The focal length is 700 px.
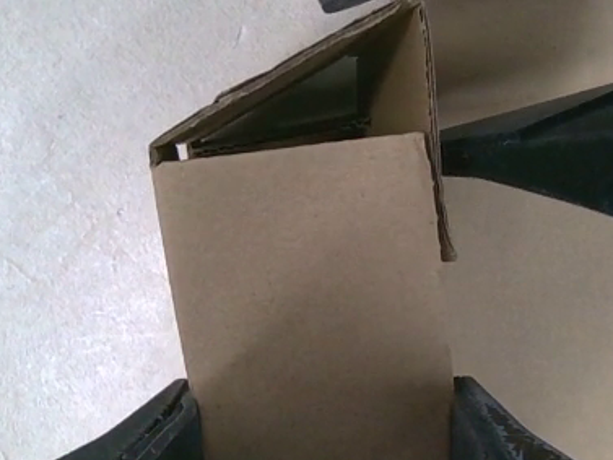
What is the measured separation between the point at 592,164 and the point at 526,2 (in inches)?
4.17

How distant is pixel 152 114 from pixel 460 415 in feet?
0.439

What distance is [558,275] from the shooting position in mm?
218

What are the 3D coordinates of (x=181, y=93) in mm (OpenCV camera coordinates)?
(-36, -40, 212)

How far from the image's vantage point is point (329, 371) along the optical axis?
129mm

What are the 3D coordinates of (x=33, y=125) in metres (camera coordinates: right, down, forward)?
(-0.079, -0.030, 0.213)

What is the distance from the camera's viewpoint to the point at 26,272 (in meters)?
0.220

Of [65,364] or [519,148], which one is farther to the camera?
[65,364]

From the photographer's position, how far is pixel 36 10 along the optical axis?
0.209 meters

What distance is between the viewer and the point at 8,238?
0.218m

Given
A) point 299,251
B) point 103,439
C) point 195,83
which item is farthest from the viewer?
point 195,83

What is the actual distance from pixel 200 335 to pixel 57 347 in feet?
0.368

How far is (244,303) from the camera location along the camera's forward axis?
0.127 meters

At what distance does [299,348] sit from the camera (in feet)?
0.421

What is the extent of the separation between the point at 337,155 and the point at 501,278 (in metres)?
0.114

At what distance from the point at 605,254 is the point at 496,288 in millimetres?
37

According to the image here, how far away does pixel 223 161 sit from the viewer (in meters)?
0.124

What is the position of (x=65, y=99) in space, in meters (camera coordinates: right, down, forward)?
(-0.069, -0.037, 0.212)

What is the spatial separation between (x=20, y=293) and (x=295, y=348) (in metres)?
0.125

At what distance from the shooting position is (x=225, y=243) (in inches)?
4.95

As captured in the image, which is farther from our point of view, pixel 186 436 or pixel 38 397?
pixel 38 397

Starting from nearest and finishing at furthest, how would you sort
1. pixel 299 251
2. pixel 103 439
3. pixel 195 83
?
pixel 103 439, pixel 299 251, pixel 195 83

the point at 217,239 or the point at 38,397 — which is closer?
the point at 217,239
